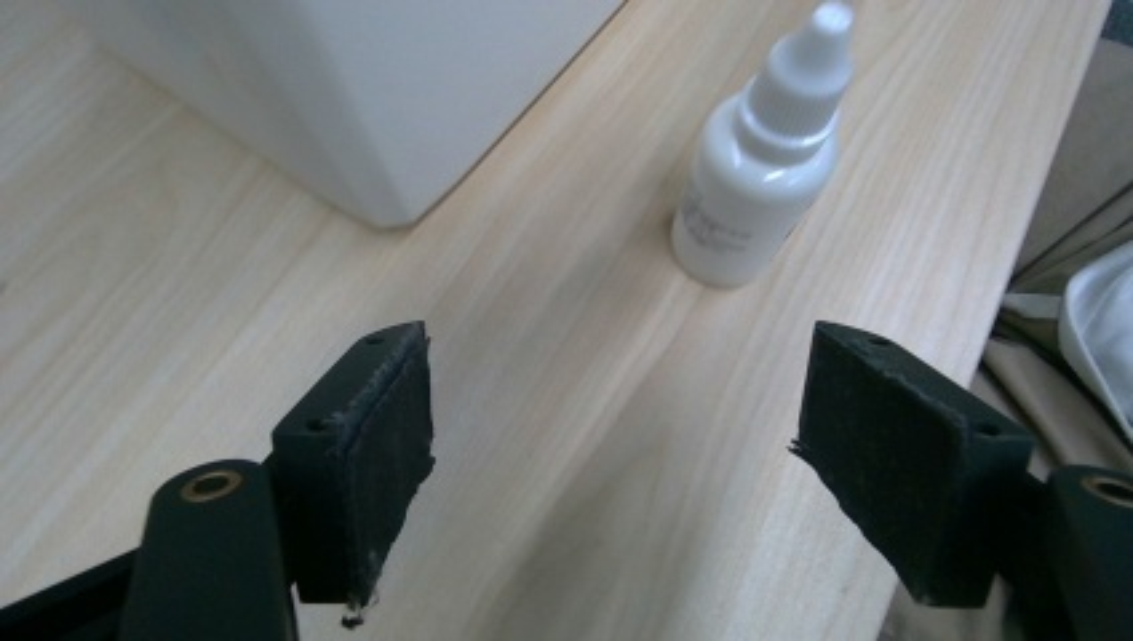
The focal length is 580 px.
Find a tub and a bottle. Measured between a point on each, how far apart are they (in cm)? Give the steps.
Tub: pixel (335, 81), depth ≈ 11.5 cm
Bottle: pixel (765, 158), depth ≈ 12.6 cm
Offset in the image plane ≈ 9.0 cm
Depth offset = 12.6 − 11.5 = 1.1 cm
Distance = √(offset in the image plane² + depth offset²) = √(9.0² + 1.1²) = 9.1 cm
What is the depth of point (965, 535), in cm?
6.8
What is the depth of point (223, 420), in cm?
16.1
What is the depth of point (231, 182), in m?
0.19
